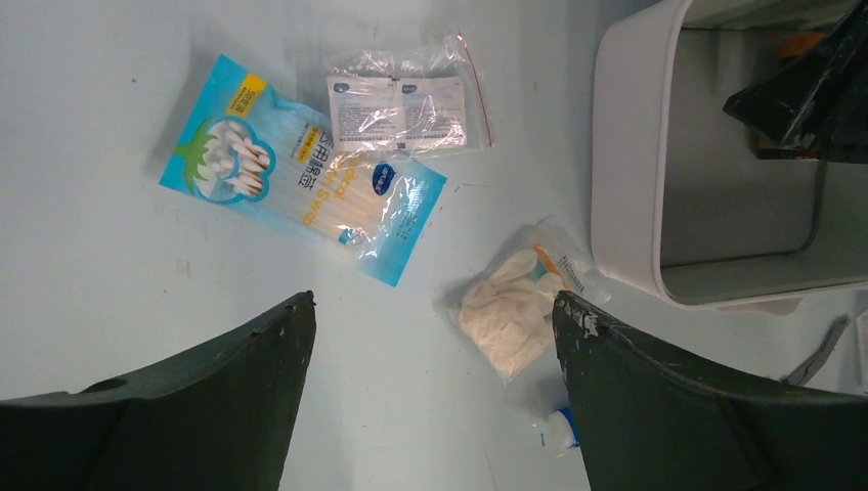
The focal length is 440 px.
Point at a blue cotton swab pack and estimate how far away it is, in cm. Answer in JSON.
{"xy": [251, 159], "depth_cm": 29.2}
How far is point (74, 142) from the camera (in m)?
0.282
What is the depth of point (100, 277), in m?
0.300
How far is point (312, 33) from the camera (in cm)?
30.2
